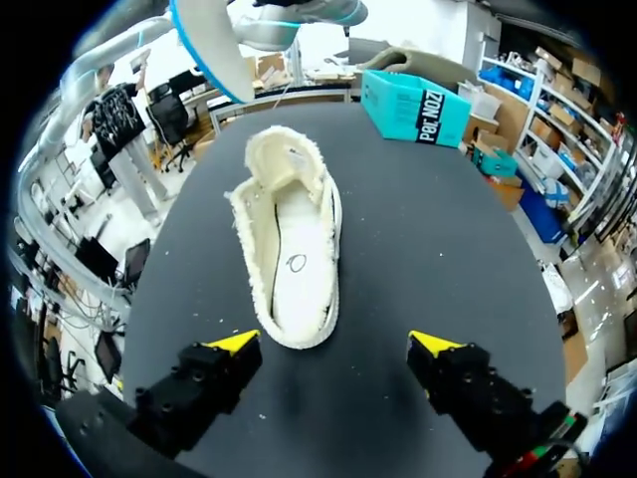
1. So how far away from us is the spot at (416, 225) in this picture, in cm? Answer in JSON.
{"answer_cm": 27.7}
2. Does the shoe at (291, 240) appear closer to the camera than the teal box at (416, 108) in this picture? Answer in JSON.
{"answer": true}
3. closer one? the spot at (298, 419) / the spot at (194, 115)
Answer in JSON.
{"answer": "spot at (298, 419)"}
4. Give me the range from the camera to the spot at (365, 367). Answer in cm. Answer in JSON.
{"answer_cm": 17.9}
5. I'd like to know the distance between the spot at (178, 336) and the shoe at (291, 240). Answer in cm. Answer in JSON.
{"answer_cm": 18.8}
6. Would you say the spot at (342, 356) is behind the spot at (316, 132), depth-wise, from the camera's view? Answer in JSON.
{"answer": false}
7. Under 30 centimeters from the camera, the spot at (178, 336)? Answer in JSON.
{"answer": true}
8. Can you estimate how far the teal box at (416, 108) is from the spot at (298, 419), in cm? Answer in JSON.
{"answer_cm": 57.0}
